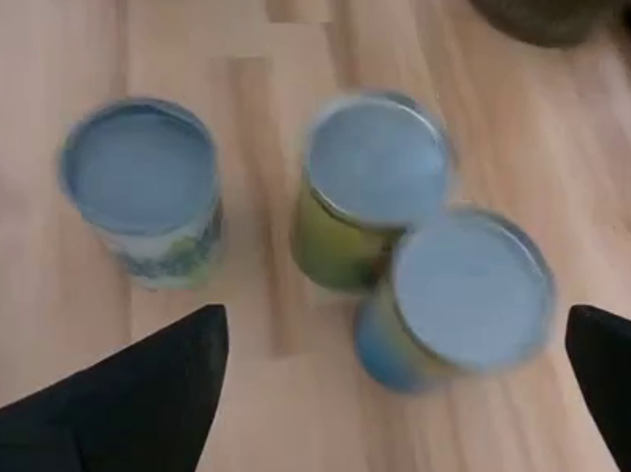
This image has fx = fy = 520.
Ignoring sideways offset, the multicoloured can @ x=377, y=158 is ahead of the fingertips along the gripper's axis by 5.1in.
You point straight at the multicoloured can @ x=377, y=158 after moving 0.1in left and 0.3in up.
